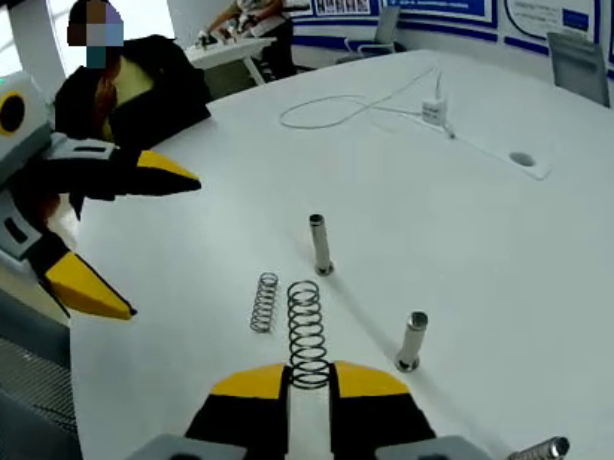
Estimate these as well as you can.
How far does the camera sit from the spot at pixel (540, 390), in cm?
Approximately 15.2cm.
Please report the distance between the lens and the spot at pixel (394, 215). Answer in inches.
Approximately 12.5in.
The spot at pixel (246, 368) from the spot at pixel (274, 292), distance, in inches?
Approximately 2.8in.
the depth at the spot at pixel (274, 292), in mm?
Approximately 261mm.
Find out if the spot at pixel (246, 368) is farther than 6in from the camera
Yes.
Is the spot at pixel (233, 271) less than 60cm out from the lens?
Yes.
